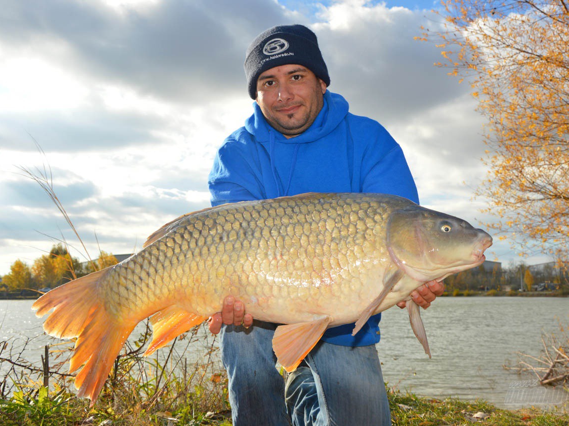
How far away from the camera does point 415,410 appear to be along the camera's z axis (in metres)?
3.55

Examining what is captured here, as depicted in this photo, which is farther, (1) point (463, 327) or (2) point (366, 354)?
(1) point (463, 327)

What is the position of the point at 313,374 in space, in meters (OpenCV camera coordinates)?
(0.14, 0.77, 2.29)

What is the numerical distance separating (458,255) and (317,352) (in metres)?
0.88

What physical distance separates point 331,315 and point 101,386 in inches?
34.5

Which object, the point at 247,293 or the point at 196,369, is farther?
the point at 196,369

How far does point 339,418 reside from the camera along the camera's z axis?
2141 mm

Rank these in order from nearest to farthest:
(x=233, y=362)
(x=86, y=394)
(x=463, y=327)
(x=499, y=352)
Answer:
(x=86, y=394) → (x=233, y=362) → (x=499, y=352) → (x=463, y=327)

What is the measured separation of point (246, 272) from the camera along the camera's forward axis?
5.88 feet

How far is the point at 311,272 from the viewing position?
1757 mm

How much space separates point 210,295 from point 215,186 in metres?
0.83

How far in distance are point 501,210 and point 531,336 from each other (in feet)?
26.8

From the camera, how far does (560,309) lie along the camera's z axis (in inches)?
1036

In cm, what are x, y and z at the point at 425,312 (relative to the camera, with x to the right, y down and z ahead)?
(719, 504, 2439)

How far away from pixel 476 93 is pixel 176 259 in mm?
7019

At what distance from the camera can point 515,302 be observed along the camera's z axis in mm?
39377

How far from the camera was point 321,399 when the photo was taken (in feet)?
7.22

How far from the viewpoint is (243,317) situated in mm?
1882

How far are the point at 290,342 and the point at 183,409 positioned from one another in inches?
57.4

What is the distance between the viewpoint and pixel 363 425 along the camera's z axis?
2.18 meters

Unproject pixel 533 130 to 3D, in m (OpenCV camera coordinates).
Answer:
(3.75, -1.25, 7.19)

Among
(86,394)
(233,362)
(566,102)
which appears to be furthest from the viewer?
(566,102)

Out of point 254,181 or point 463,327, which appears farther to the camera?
point 463,327
